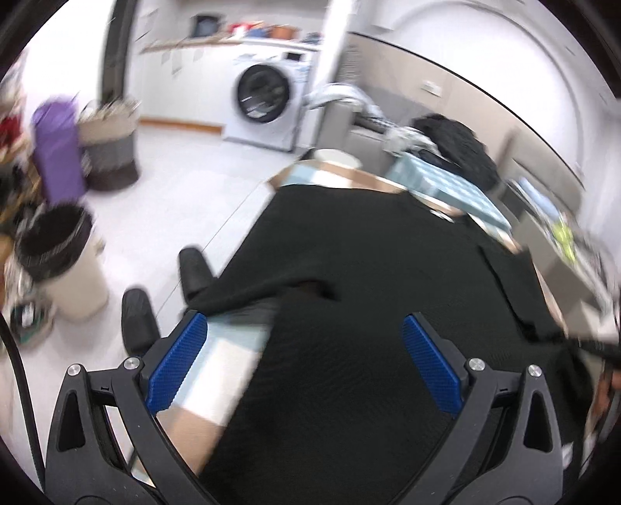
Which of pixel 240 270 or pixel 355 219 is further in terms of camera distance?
pixel 355 219

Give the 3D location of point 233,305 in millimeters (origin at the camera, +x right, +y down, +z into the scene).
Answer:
(-63, 56, 205)

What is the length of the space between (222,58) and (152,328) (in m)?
2.24

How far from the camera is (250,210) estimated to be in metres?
1.23

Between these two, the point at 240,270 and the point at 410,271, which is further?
the point at 410,271

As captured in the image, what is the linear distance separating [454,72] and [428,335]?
2.85m

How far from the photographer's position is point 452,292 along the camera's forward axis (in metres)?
0.30

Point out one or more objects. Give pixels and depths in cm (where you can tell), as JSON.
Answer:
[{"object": "beige bin", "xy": [65, 264]}, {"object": "white washing machine", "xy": [268, 104], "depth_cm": 176.9}]

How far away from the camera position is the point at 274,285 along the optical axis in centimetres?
23.0

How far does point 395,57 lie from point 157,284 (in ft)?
8.70

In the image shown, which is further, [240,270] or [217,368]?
[240,270]

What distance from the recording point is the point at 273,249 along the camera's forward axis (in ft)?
0.91

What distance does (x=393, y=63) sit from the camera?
5.750 feet

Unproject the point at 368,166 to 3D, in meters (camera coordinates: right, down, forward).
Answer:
(0.480, -0.574, 1.660)

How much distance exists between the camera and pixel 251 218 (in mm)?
1184

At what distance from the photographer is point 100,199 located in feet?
3.24

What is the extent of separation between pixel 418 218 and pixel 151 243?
988 millimetres

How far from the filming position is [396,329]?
224 millimetres
